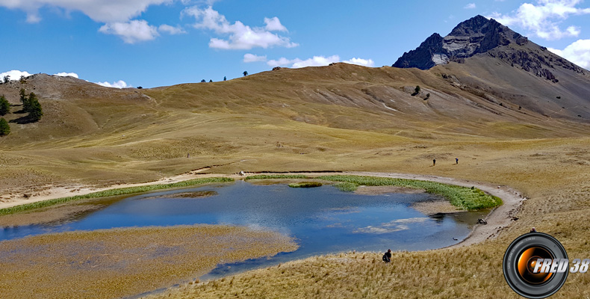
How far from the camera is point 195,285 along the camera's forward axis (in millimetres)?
24250

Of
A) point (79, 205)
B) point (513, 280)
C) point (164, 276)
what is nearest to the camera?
point (513, 280)

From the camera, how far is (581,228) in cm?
2670

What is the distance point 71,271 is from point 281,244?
1661 centimetres

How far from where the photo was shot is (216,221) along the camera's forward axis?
4303 centimetres

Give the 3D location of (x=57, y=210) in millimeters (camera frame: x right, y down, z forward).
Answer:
(-31968, 8206, 50219)

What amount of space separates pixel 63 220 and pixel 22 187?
2247cm

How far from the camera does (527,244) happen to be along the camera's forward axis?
510 inches

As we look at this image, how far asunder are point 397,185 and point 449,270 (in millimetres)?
39469

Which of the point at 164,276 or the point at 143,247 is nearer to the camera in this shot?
the point at 164,276

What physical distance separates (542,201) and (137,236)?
140ft

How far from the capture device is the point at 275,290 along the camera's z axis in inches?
856

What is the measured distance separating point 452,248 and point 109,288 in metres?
25.2

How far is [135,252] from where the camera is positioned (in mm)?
32312

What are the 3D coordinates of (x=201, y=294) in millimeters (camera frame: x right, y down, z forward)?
(-5551, 8559, 22062)

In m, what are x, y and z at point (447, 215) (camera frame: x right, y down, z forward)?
(17.22, 7.45, 42.00)

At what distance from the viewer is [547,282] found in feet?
42.3

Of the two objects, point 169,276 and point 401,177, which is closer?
point 169,276

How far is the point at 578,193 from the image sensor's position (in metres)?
39.4

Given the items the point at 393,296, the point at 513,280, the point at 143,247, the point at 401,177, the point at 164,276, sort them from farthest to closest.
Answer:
the point at 401,177 → the point at 143,247 → the point at 164,276 → the point at 393,296 → the point at 513,280

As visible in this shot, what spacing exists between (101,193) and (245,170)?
2771cm

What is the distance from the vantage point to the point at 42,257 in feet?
103

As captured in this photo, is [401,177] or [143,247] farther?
[401,177]
